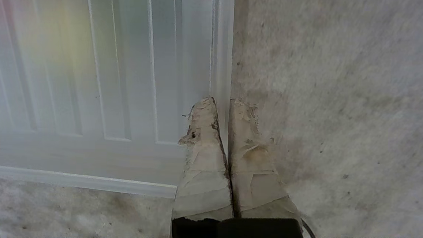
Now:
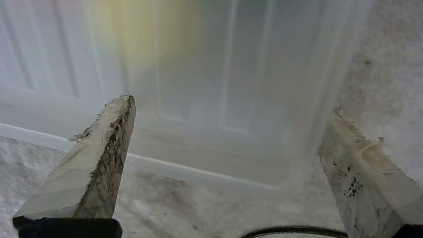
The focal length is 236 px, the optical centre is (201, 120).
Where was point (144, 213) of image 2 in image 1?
[89, 228]
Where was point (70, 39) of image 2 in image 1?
[3, 64]
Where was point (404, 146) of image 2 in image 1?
[276, 121]
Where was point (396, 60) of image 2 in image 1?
[254, 62]
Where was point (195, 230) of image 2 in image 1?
[141, 233]
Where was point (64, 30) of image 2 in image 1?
out of view
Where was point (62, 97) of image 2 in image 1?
out of view
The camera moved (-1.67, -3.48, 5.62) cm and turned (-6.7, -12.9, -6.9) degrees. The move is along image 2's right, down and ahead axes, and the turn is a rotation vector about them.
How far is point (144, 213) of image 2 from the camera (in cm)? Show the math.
Match in image 1: (89, 228)
Lens distortion: small
With the camera's turn undone = (89, 228) rotated by (6.7, 12.9, 6.9) degrees = (143, 180)
Shift in y = 180 - 213 = -33 px
Pixels from centre = 180 - 120 = 60 px
Depth = (focal length * move down - pixels from centre * move ahead) / shift = (236 * (-3.48) - 60 * 5.62) / (-33) = (-821.28 - 337.2) / (-33) = -1158.48 / (-33) = 35.1 cm
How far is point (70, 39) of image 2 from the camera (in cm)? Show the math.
Match in image 1: (3, 64)
Lens distortion: small
With the camera's turn undone = (3, 64) rotated by (6.7, 12.9, 6.9) degrees = (83, 26)
Shift in x = 83 - 70 = 13 px
Pixels from centre = 83 - 201 = -118 px
Depth = (focal length * move right - pixels from centre * move ahead) / shift = (236 * (-1.67) - (-118) * 5.62) / 13 = (-394.12 - (-663.16)) / 13 = 269.04 / 13 = 20.7 cm
